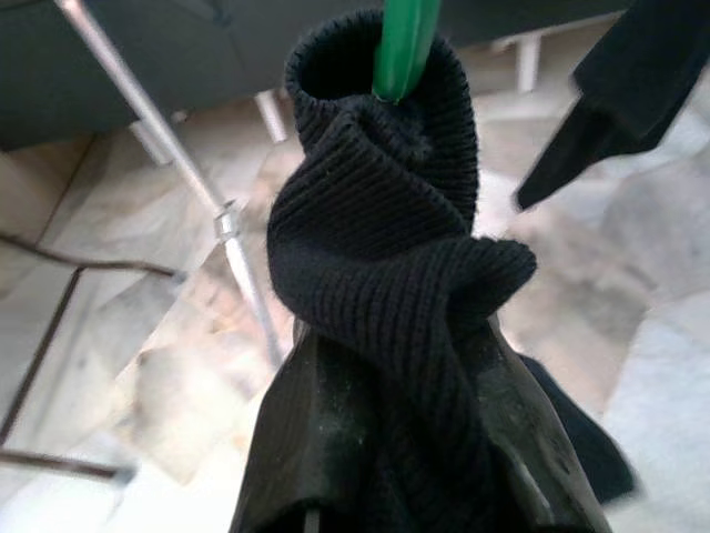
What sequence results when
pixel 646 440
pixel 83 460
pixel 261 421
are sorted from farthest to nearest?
pixel 83 460 > pixel 646 440 > pixel 261 421

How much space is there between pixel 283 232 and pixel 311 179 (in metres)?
0.011

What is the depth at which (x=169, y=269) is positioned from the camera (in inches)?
43.65

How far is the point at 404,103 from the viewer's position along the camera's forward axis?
76 mm

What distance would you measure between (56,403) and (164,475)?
1.095 ft

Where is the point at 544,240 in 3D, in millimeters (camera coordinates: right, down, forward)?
(385, -53, 926)

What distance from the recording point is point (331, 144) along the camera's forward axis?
6.6cm

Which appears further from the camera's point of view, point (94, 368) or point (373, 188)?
point (94, 368)

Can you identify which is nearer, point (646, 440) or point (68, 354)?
point (646, 440)

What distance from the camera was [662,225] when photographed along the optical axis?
89.0cm

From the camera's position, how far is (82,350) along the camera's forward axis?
102.2cm

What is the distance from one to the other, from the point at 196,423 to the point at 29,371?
0.339 metres

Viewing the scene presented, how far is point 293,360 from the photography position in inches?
2.63

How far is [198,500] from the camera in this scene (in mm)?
782

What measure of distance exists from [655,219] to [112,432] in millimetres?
1170

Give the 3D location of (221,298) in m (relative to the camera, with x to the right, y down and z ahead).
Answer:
(-0.313, 0.074, 1.025)

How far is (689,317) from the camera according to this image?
795 millimetres

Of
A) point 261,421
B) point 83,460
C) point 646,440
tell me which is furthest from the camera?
point 83,460

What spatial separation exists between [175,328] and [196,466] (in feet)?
1.039

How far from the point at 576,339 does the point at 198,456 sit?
0.727m

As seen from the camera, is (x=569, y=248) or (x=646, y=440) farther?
(x=569, y=248)

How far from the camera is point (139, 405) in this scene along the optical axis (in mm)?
908

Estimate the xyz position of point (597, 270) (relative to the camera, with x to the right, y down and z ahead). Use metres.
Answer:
(0.465, 0.009, 0.869)
